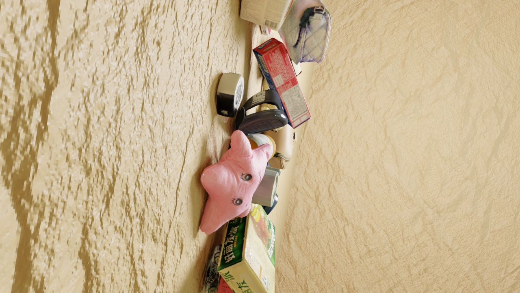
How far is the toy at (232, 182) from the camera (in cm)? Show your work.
Edge pixels: (246, 136), (207, 234)
Real size across the view: about 18.7 cm
Size in the image = sqrt((246 - 207)^2 + (234 - 136)^2) = 105 px
Focal length: about 370 px
Distance = focal length * real size / size in the image = 370 * 18.7 / 105 = 65.9 cm
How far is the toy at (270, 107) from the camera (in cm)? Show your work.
Edge pixels: (263, 79), (281, 129)
Real size across the view: about 14.5 cm
Size in the image = sqrt((281 - 263)^2 + (129 - 79)^2) = 53 px
Distance = focal length * real size / size in the image = 370 * 14.5 / 53 = 101.2 cm
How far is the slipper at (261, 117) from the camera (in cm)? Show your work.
Edge pixels: (234, 128), (285, 113)
Real size across the view: about 11.6 cm
Size in the image = sqrt((285 - 234)^2 + (128 - 113)^2) = 53 px
Distance = focal length * real size / size in the image = 370 * 11.6 / 53 = 81.0 cm
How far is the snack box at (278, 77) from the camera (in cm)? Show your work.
Edge pixels: (265, 41), (299, 125)
Real size across the view: about 20.6 cm
Size in the image = sqrt((299 - 265)^2 + (125 - 41)^2) = 91 px
Distance = focal length * real size / size in the image = 370 * 20.6 / 91 = 83.8 cm
